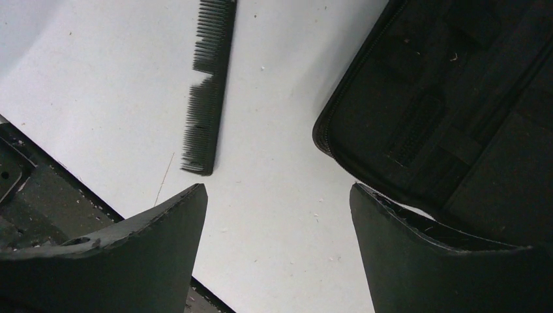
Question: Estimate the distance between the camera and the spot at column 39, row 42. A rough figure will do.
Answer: 218 mm

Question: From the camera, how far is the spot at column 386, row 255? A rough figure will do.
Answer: 100 mm

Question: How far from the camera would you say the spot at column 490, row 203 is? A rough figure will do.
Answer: 215 mm

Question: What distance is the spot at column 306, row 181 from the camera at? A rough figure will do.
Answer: 232 mm

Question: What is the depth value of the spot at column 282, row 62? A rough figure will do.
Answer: 218 mm

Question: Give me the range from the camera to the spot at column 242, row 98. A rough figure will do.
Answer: 222 mm

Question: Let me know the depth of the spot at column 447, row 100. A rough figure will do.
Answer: 211 mm

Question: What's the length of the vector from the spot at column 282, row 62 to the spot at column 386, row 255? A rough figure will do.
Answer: 165 mm

